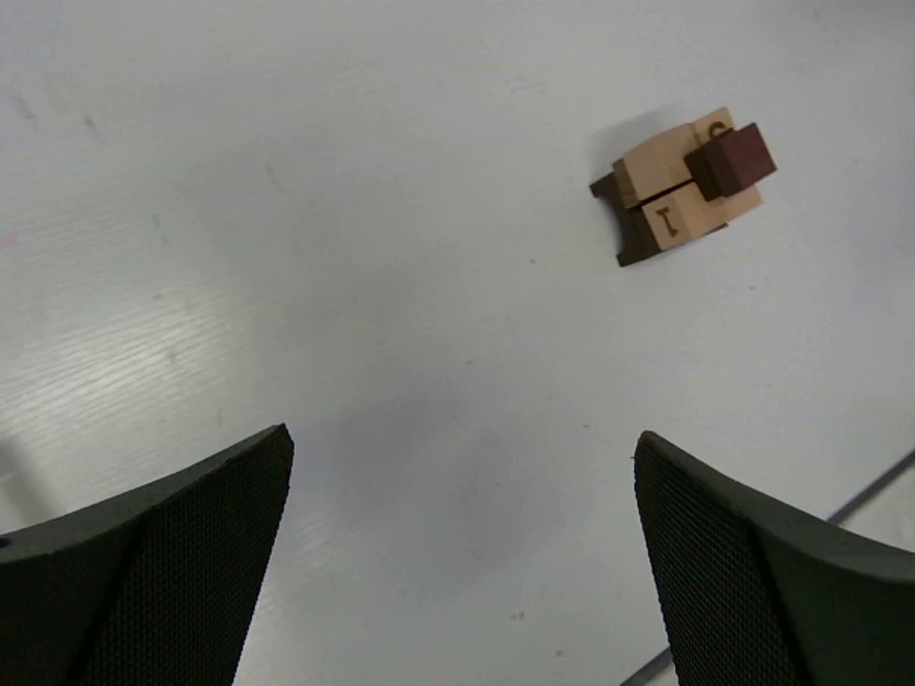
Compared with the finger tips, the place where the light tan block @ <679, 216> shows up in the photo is higher.
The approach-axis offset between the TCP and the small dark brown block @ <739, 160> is 20.8 centimetres.
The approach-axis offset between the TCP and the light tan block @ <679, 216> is 20.1 centimetres.
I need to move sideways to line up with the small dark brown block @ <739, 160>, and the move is 14.1 centimetres to the right.
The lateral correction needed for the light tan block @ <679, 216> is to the right.
